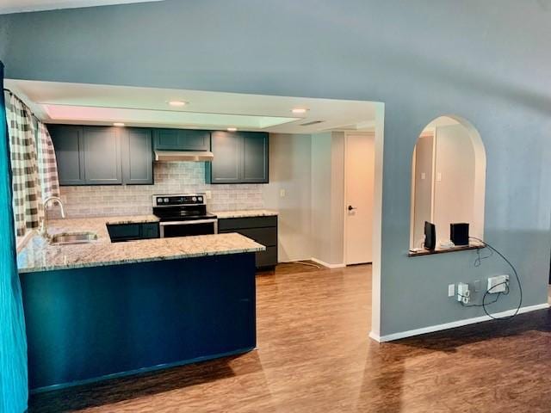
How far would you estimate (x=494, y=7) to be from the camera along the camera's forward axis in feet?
12.4

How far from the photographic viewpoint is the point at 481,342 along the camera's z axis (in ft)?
11.5

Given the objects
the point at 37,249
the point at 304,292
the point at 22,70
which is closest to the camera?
the point at 22,70

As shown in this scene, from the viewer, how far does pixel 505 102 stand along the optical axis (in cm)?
396

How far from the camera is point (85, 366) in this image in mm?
2879

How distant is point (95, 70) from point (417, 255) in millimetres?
3031

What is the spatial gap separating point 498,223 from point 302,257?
318 centimetres

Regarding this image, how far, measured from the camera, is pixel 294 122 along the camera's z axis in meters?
4.80

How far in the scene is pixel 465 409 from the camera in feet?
8.30

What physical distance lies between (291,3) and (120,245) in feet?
7.62

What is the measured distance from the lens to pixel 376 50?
3.33m

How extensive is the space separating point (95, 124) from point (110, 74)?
267cm

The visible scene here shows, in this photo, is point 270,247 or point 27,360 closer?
point 27,360

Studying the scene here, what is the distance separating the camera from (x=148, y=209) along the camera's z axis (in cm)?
556

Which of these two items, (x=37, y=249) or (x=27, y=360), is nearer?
(x=27, y=360)

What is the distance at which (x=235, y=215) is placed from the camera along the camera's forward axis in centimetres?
561

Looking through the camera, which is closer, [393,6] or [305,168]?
[393,6]

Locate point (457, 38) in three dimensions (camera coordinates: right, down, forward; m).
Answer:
(1.70, -1.57, 3.65)

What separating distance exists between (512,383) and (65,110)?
513 centimetres

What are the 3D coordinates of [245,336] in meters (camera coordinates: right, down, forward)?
(-0.26, 1.13, 3.38)

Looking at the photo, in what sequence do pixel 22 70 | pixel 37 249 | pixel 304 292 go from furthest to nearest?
pixel 304 292, pixel 37 249, pixel 22 70

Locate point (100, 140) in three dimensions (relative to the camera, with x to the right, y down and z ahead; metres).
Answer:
(-2.25, -0.85, 5.02)

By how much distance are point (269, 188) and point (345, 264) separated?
173 centimetres
